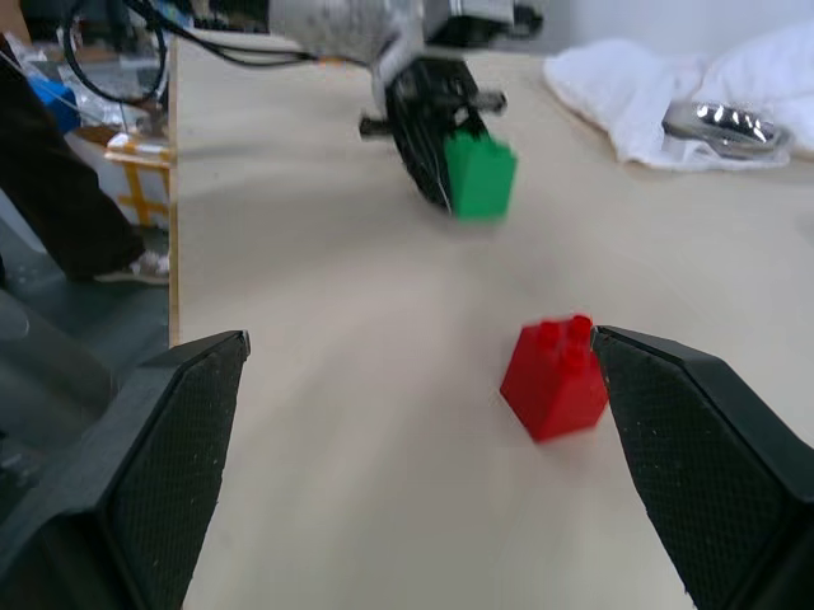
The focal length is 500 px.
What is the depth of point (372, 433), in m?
0.196
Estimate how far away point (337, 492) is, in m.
0.174
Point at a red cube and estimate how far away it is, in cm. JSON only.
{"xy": [555, 378], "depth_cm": 18.4}
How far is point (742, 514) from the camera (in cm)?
6.1
